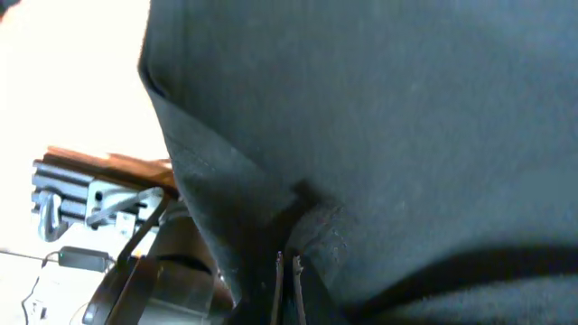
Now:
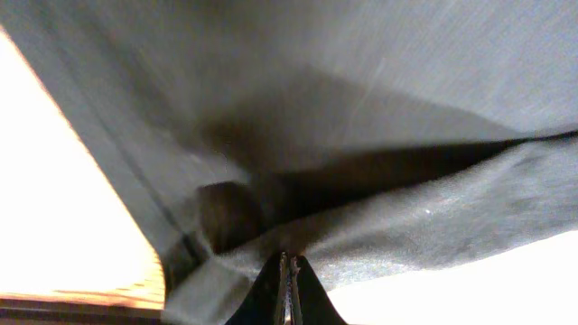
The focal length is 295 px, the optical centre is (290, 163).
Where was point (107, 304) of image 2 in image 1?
[145, 176]
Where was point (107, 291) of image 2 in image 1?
[150, 159]
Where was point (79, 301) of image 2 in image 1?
[124, 169]
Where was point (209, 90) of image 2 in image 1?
out of view
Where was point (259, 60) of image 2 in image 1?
out of view
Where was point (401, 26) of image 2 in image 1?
out of view
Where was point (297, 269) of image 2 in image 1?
on the gripper
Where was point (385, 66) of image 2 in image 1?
out of view
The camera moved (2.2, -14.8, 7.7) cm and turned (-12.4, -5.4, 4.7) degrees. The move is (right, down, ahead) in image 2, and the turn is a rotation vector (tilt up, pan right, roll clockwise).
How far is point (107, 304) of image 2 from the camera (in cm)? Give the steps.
In image 1: (145, 176)
Lens distortion: small
Without the rotation = (145, 176) rotated by (12.4, 5.4, -4.7) degrees = (176, 123)
Shift in y = 123 - 304 = -181 px
Pixels from centre = 123 - 163 = -40 px
Depth = (focal length × move down - pixels from centre × move ahead) / shift = (295 × (-14.8) - (-40) × 7.7) / (-181) = (-4366 - (-308)) / (-181) = -4058 / (-181) = 22.4 cm
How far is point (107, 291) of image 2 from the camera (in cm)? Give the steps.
In image 1: (150, 159)
Lens distortion: small
Without the rotation = (150, 159) rotated by (12.4, 5.4, -4.7) degrees = (178, 106)
Shift in y = 106 - 291 = -185 px
Pixels from centre = 106 - 163 = -57 px
Depth = (focal length × move down - pixels from centre × move ahead) / shift = (295 × (-14.8) - (-57) × 7.7) / (-185) = (-4366 - (-438.9)) / (-185) = -3927.1 / (-185) = 21.2 cm
